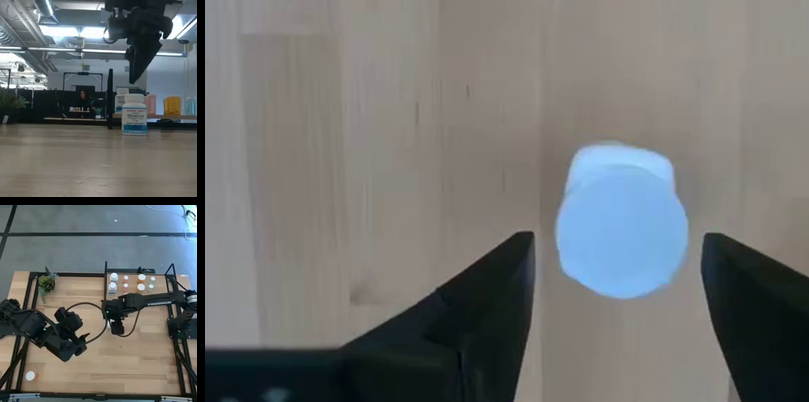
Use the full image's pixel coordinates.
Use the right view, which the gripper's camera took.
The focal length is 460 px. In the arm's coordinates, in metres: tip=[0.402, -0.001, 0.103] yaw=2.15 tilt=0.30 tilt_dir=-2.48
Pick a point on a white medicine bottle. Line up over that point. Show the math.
White medicine bottle: pixel (619, 229)
Going straight down, the gripper lands at: (613, 231)
Gap right in the image ~ 0.001 m
Gap up in the image ~ 0.000 m
Image right, in the arm's axes = (cos(yaw), sin(yaw)) = (cos(2.15), sin(2.15)) = (-0.547, 0.837)
Image up, in the arm's axes = (-sin(yaw), cos(yaw)) = (-0.837, -0.547)
Move = gap right * image right + gap up * image up = 0.001 * (-0.547, 0.837) + 0.000 * (-0.837, -0.547) = (-0.001, 0.001) m
New position = tip + move = (0.402, -0.001) + (-0.001, 0.001) = (0.401, 0.000) m
Distance to move = sqrt((-0.001)**2 + 0.001**2) = 0.001 m
Lined up before the move (within 0.02 m)? 0.001 < 0.02, so yes
